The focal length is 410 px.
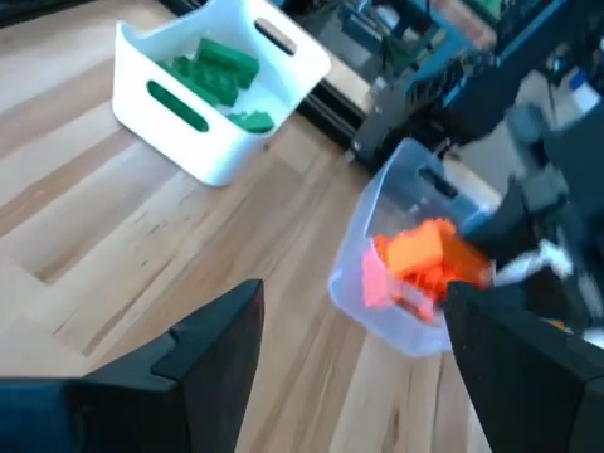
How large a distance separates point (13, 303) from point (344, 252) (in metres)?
0.26

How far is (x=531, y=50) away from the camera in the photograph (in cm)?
38.3

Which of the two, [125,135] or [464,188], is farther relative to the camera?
[464,188]

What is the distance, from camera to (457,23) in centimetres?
127.2

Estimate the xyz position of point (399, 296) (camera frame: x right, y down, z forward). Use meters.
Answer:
(0.080, 0.057, 0.329)

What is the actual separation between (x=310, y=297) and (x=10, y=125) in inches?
10.53

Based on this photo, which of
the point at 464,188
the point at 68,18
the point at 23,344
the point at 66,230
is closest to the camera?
the point at 23,344

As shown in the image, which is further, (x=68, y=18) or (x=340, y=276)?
(x=68, y=18)

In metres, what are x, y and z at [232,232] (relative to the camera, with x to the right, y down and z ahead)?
(-0.060, 0.005, 0.359)

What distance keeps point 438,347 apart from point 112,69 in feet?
1.30

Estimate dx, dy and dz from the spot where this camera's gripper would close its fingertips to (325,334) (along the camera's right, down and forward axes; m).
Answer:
(0.004, 0.073, 0.242)

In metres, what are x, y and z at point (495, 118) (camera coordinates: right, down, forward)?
(0.214, -0.119, 0.438)

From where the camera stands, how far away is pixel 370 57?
225.4 cm

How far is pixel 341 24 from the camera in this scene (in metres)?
2.26

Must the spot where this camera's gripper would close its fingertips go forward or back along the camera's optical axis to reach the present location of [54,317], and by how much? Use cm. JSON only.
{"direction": "forward", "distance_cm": 15.0}

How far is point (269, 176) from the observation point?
1.376 feet

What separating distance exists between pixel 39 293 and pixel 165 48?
245 mm

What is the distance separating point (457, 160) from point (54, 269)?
18.03 inches

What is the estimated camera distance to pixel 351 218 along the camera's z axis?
449 millimetres

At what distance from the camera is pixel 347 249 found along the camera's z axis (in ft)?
1.28

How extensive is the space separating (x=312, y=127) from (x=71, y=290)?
32.6 centimetres

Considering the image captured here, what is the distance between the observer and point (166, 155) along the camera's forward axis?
1.198 feet

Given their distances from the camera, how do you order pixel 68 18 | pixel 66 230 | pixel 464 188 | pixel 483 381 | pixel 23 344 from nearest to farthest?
pixel 483 381, pixel 23 344, pixel 66 230, pixel 68 18, pixel 464 188

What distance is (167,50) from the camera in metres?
0.39

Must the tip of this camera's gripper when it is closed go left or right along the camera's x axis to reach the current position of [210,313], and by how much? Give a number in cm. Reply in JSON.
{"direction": "left", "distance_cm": 3.4}

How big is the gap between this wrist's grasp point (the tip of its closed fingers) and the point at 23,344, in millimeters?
229

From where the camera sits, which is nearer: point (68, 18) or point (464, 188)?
point (68, 18)
